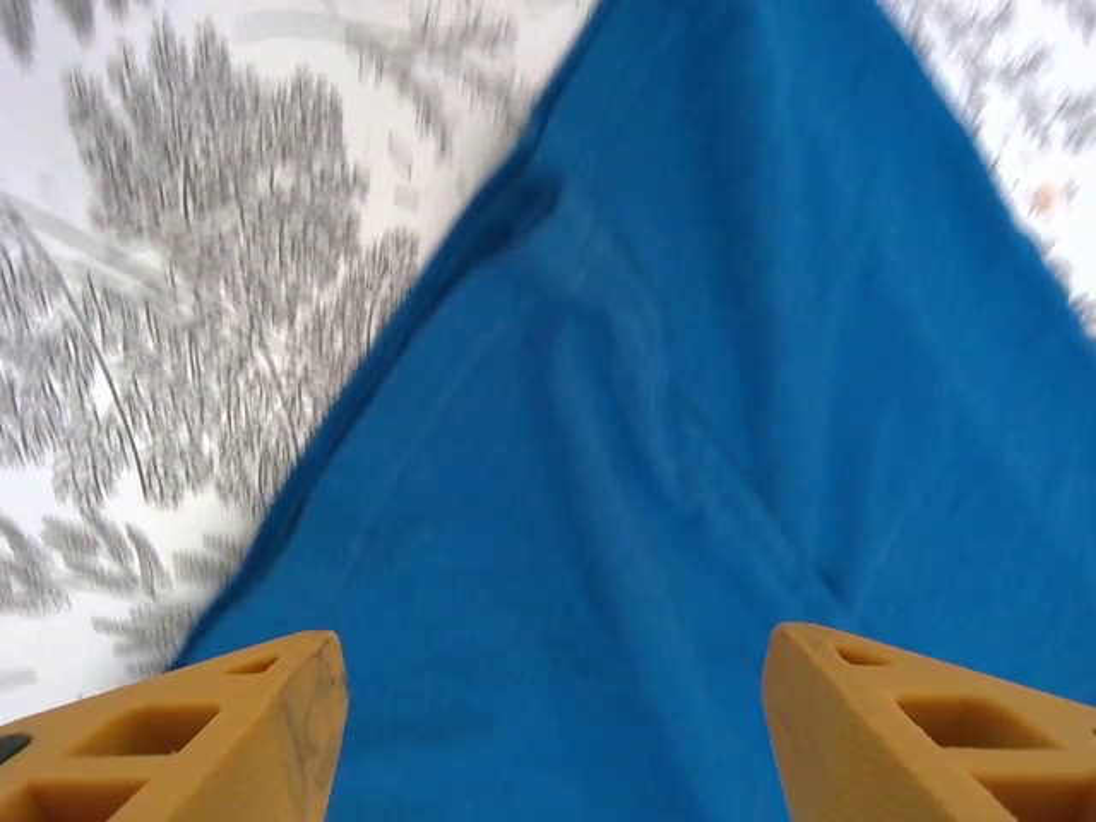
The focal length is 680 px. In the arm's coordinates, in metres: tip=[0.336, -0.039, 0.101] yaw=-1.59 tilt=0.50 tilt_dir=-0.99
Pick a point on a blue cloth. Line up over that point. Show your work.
Blue cloth: pixel (740, 367)
Going straight down, the gripper lands at: (411, 496)
Gap right in the picture ≈ 0.103 m
Gap up in the picture ≈ 0.027 m
Picture right, in the arm's axes = (cos(yaw), sin(yaw)) = (cos(-1.59), sin(-1.59)) = (-0.019, -1.000)
Picture up, in the arm's axes = (-sin(yaw), cos(yaw)) = (1.000, -0.019)
Move = gap right × picture right + gap up × picture up = 0.103 × (-0.019, -1.000) + 0.027 × (1.000, -0.019) = (0.025, -0.104) m
New position = tip + move = (0.336, -0.039) + (0.025, -0.104) = (0.361, -0.143) m
Distance to move = √(0.025² + (-0.104)²) = 0.107 m
Lined up to begin with (within 0.02 m)? 0.107 ≥ 0.02, so no
